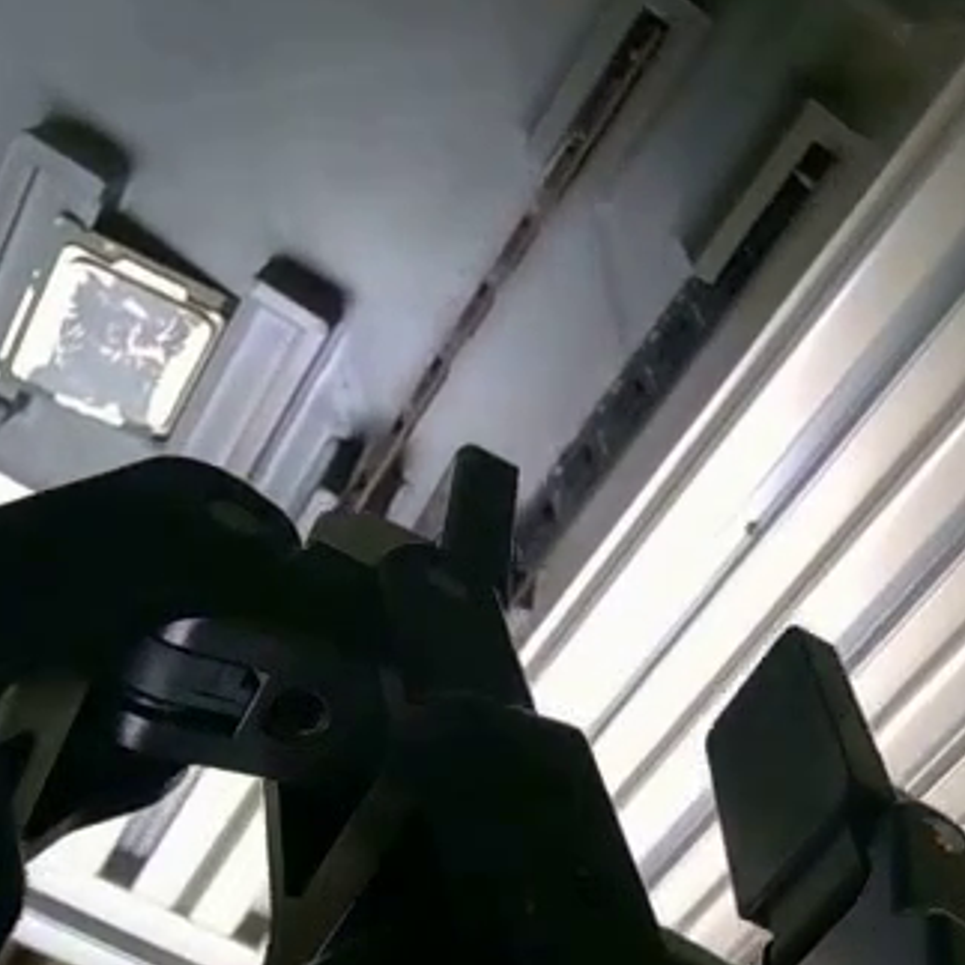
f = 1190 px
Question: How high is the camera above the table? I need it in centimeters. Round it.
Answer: 24 cm

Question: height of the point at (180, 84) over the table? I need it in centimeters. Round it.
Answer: 0 cm

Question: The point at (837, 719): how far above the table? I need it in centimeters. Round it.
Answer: 13 cm

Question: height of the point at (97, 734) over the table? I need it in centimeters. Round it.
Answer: 17 cm

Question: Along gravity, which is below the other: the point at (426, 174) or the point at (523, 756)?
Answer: the point at (426, 174)

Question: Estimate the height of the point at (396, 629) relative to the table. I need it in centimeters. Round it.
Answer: 15 cm

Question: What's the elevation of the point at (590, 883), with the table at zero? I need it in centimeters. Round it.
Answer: 18 cm

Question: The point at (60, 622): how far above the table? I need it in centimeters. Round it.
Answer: 17 cm

